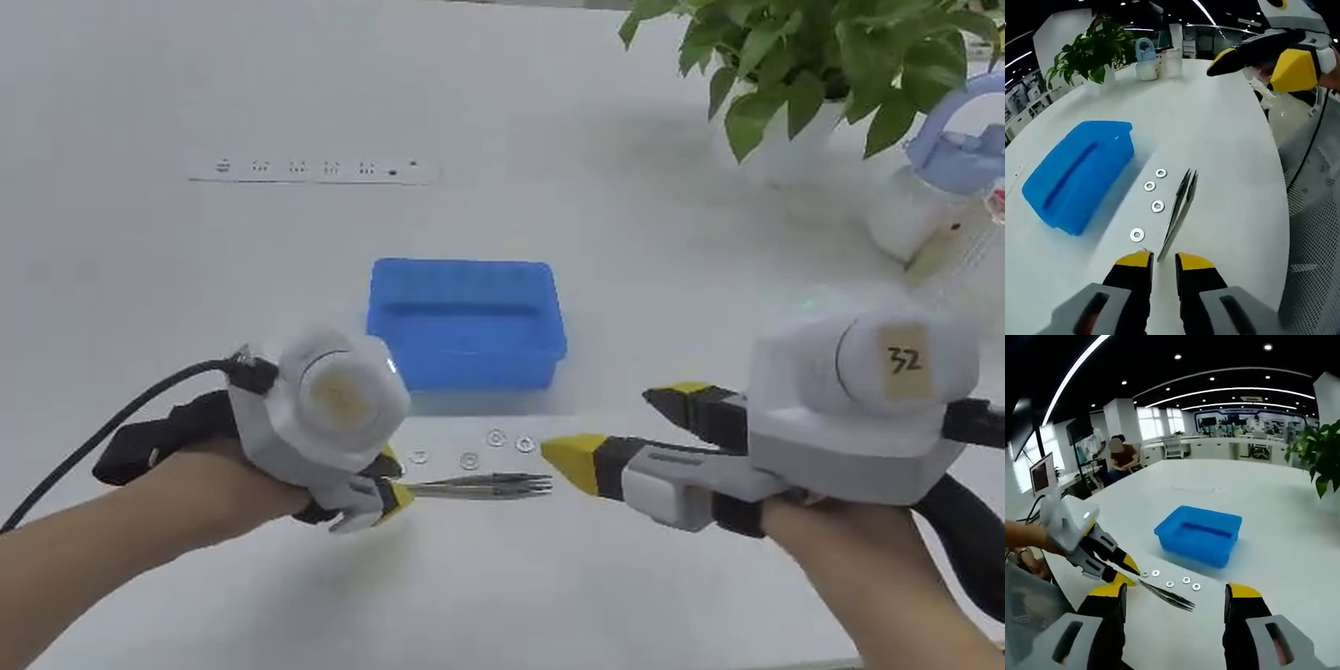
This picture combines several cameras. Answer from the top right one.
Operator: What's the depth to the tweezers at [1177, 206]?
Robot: 16.9 cm
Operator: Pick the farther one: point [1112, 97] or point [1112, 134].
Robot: point [1112, 97]
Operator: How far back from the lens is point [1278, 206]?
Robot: 15.7 cm
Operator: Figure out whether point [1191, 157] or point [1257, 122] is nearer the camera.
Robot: point [1191, 157]
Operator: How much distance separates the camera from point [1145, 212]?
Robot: 16.7 cm
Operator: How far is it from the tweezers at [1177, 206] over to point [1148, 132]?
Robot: 16.3 cm
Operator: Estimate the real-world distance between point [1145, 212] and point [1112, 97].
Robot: 43.7 cm
